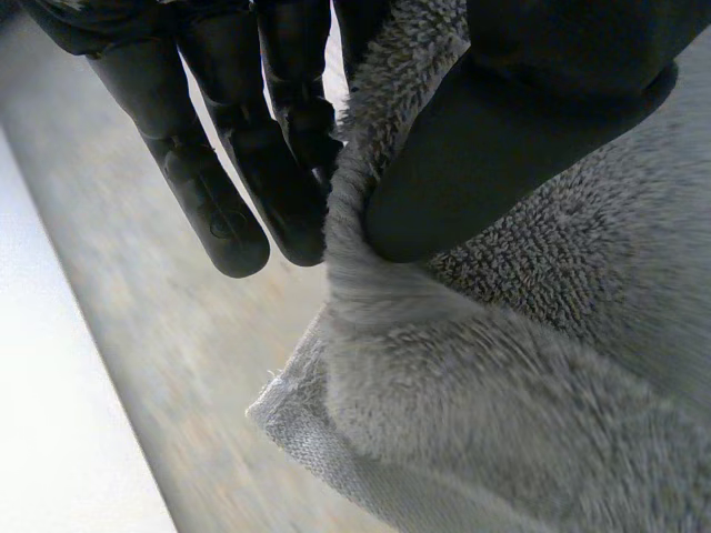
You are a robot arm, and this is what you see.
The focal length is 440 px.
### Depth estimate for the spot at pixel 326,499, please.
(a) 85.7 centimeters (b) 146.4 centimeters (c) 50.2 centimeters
c

